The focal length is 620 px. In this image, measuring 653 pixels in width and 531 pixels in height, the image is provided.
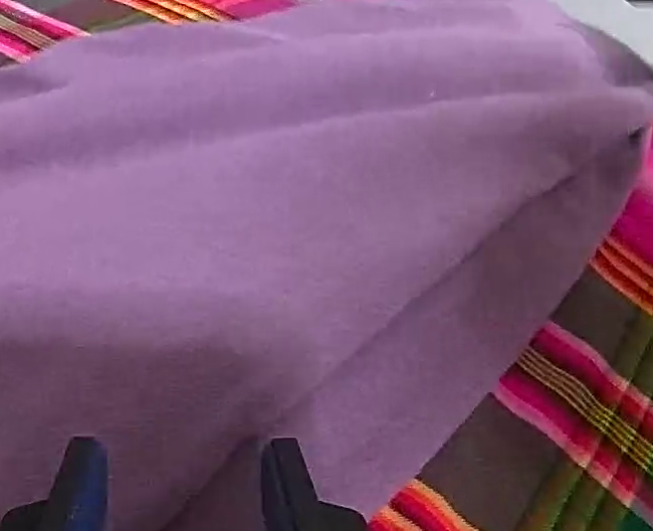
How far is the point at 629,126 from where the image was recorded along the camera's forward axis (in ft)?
0.863

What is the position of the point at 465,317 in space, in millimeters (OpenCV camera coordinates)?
(42, 15, 182)

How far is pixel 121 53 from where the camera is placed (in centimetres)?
21.7

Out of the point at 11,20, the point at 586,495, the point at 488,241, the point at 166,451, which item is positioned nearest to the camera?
the point at 166,451

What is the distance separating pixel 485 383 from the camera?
0.169 metres

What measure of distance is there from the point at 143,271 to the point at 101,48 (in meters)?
0.111

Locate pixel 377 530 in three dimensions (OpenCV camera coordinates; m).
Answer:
(0.014, 0.061, 0.137)

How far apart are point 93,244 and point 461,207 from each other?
0.116m

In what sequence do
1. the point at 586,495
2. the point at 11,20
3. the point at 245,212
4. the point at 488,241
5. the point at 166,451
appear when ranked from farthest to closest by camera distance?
the point at 11,20 > the point at 488,241 > the point at 245,212 > the point at 586,495 > the point at 166,451

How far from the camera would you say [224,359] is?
0.146m

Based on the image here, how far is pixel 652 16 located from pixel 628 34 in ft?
0.177

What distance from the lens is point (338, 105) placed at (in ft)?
0.709

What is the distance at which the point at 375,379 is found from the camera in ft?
0.527

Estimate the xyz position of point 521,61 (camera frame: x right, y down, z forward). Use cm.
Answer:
(8.9, -8.9, 25.7)

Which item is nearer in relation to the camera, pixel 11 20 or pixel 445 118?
pixel 445 118

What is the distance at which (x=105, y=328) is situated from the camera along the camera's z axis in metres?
0.143

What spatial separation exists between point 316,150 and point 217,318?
74 mm

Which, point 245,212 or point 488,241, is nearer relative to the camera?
point 245,212

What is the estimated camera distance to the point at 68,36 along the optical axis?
0.267 meters

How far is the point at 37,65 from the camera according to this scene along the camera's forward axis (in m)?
0.206

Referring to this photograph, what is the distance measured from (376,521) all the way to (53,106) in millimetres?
153

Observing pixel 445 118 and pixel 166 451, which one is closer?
pixel 166 451

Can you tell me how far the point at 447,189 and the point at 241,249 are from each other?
76 mm
